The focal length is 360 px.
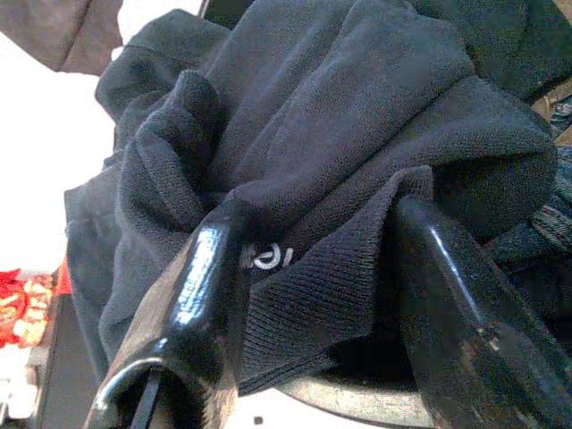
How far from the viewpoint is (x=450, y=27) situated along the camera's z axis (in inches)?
5.16

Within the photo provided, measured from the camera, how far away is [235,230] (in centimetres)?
7.6

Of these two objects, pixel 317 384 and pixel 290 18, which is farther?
pixel 290 18

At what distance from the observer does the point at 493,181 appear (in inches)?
4.11

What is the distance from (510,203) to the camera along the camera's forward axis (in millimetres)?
105

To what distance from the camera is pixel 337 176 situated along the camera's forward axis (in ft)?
0.344

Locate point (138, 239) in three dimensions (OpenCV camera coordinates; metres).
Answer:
(-0.045, 0.009, 0.111)

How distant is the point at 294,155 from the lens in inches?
4.57

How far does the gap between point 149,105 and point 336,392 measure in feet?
0.564

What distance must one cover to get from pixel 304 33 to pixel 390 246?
0.110 m

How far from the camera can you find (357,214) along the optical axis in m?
0.096

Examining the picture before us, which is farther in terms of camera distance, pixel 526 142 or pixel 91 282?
pixel 91 282

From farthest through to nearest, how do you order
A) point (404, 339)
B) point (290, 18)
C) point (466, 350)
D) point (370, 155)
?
point (290, 18) > point (370, 155) > point (404, 339) > point (466, 350)

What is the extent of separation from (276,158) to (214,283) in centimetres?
6.7

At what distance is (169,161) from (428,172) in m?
0.077

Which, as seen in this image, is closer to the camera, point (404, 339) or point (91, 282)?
point (404, 339)

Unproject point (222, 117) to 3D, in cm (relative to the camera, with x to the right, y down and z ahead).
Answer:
(-2.9, -4.2, 16.5)

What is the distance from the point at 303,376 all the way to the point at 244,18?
162 mm

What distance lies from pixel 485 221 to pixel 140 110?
177 millimetres

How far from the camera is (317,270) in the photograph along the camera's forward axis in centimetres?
8.7

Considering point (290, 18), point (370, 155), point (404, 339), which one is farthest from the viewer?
point (290, 18)

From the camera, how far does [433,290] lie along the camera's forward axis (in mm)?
69

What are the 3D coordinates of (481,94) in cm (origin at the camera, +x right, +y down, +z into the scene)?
(5.7, -3.4, 10.7)
